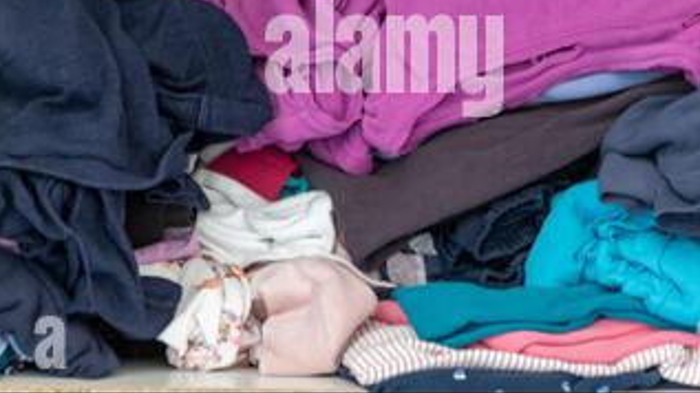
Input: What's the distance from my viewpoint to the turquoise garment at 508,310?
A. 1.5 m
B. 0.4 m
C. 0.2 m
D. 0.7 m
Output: A. 1.5 m
